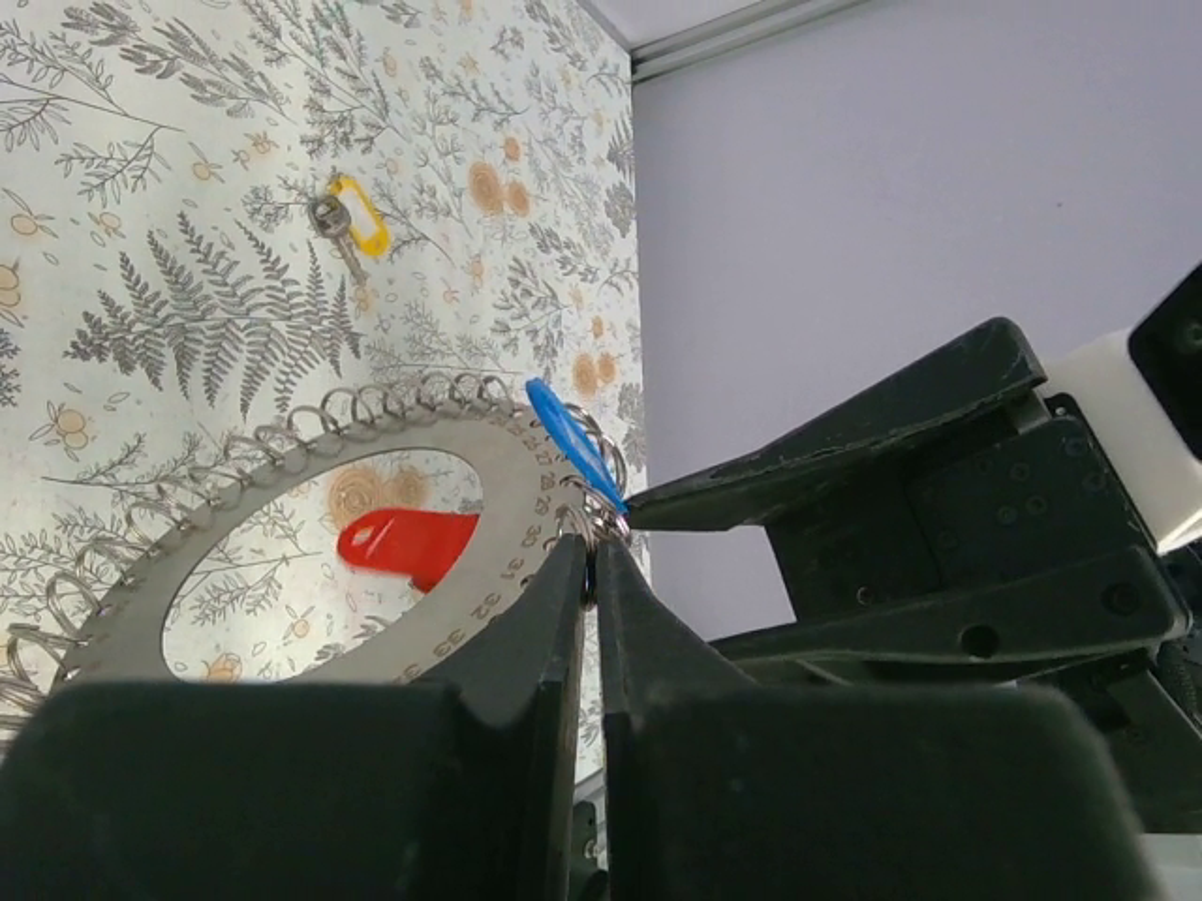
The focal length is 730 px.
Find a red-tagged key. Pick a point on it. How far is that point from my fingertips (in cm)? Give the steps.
Where the fingertips would meet: pixel (586, 551), depth ≈ 14.9 cm
Red-tagged key: pixel (419, 545), depth ≈ 19.8 cm
Ahead = object depth - fingertip depth = 19.8 - 14.9 = 4.9 cm
Right of the fingertips ≈ -4.6 cm
Down from the fingertips ≈ 0.4 cm
Total distance = √(ahead² + right² + down²) = √(4.9² + (-4.6)² + 0.4²) = 6.7 cm
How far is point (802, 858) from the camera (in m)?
0.030
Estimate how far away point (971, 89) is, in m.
0.674
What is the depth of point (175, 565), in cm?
21.1
